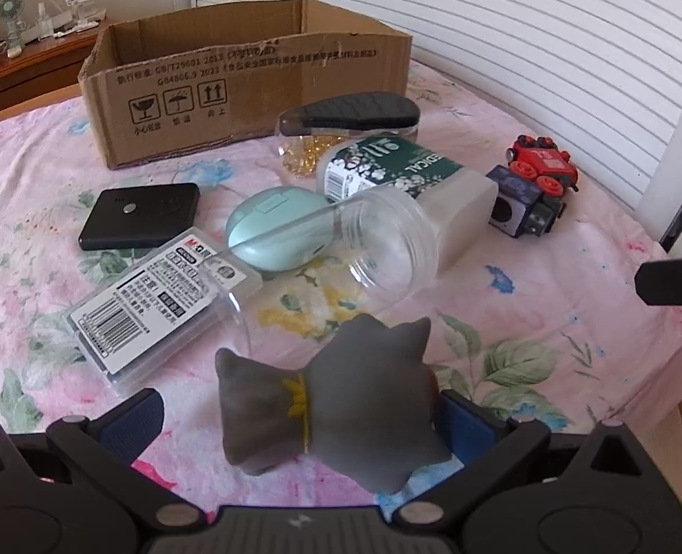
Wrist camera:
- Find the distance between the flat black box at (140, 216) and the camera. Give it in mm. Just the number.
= 216
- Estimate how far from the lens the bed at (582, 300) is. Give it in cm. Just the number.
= 21.3
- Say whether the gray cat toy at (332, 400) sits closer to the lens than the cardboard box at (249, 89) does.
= Yes.
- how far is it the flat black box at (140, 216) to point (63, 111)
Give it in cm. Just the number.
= 25.2
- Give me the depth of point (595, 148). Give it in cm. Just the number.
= 43.6
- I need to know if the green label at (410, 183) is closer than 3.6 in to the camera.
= No.
